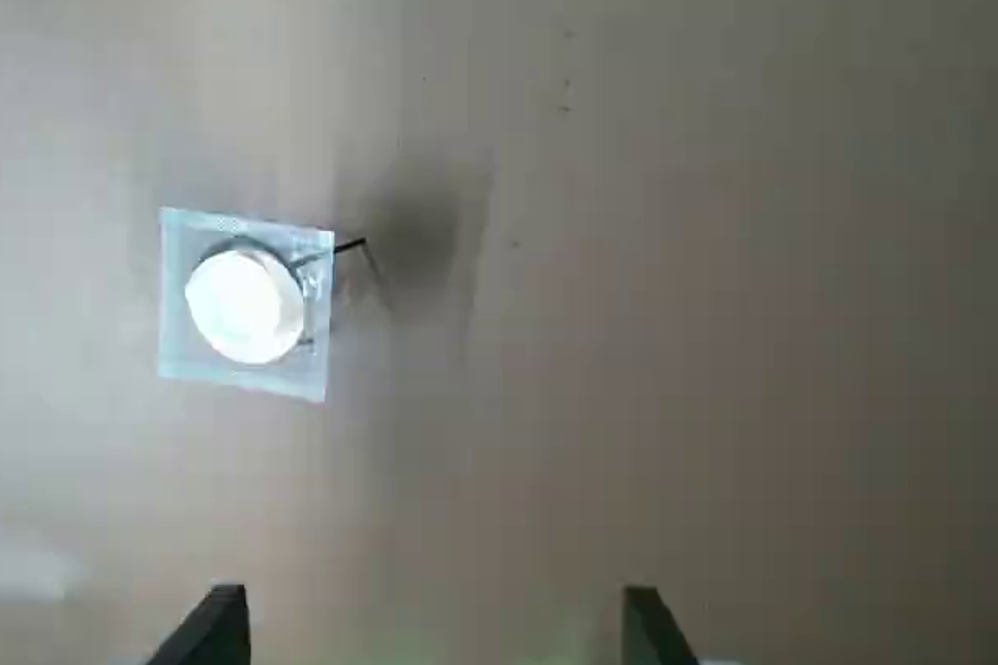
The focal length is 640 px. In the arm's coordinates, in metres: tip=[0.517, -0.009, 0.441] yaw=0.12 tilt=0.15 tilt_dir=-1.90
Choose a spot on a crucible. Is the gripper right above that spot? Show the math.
Crucible: at (246, 303)
Going straight down, the gripper lands at: (499, 310)
Gap right in the image ≈ -0.174 m
Gap up in the image ≈ 0.027 m
Image right, in the arm's axes = (cos(yaw), sin(yaw)) = (cos(0.12), sin(0.12)) = (0.993, 0.120)
Image up, in the arm's axes = (-sin(yaw), cos(yaw)) = (-0.120, 0.993)
Move = gap right × image right + gap up × image up = -0.174 × (0.993, 0.120) + 0.027 × (-0.120, 0.993) = (-0.176, 0.006) m
New position = tip + move = (0.517, -0.009) + (-0.176, 0.006) = (0.341, -0.003) m
Length of the move = √((-0.176)² + 0.006²) = 0.176 m
Lined up (within 0.02 m)? 0.176 ≥ 0.02, so no
